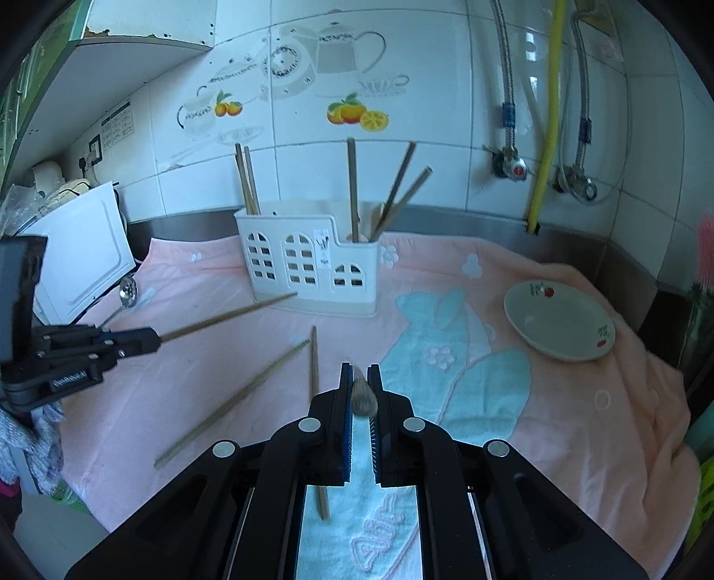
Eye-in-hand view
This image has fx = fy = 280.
distance from camera to the white utensil holder at 308,263 (inches): 13.4
the yellow hose at 552,120 camera range (inches): 10.3
pixel 520,396 range from camera (inches): 9.7
farther item, the slotted metal spoon at 125,294 vs the shallow dish at 559,323: slotted metal spoon
camera range to pixel 554,274 (inches): 14.8
viewer distance to pixel 214,119 (inches): 15.2
pixel 493,103 distance from lens (inches): 11.9
estimated 3D distance, the shallow dish at 559,323 to the yellow hose at 552,120 (inches): 12.3
